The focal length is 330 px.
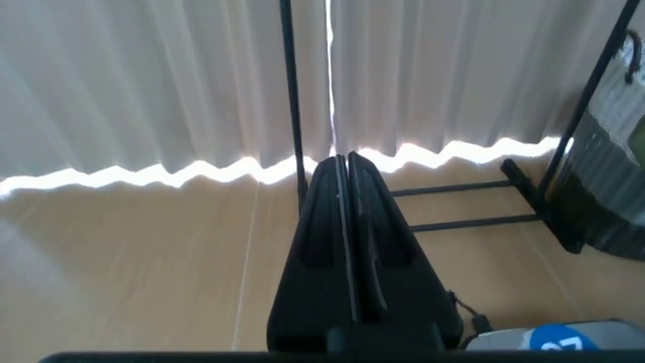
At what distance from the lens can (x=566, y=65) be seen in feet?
3.460

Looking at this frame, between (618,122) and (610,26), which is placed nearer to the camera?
(618,122)

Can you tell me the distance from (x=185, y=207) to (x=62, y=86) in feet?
1.865

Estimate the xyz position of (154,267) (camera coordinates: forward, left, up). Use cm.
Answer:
(104.0, 52.4, -27.2)

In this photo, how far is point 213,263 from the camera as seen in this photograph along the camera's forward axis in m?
1.039

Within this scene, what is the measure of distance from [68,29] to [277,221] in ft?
2.846

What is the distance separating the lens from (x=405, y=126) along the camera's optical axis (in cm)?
120.8

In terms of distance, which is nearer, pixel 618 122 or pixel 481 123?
pixel 618 122

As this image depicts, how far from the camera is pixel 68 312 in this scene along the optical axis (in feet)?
3.095

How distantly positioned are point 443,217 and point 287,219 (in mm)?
529

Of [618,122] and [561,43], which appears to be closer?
[618,122]

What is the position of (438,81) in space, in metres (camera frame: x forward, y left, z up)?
(1.092, -0.410, 0.345)

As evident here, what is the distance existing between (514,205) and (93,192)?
5.218 feet

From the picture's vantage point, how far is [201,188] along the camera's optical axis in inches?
50.70

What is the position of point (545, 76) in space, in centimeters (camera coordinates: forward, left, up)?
(108.2, -77.2, 36.2)

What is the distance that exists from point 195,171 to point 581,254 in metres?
1.346

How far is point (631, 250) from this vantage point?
834 mm

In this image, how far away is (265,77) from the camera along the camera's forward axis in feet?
3.497

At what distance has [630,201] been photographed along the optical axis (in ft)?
2.469

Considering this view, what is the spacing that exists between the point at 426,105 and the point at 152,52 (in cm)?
92.8

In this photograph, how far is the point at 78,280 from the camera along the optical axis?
1020 mm
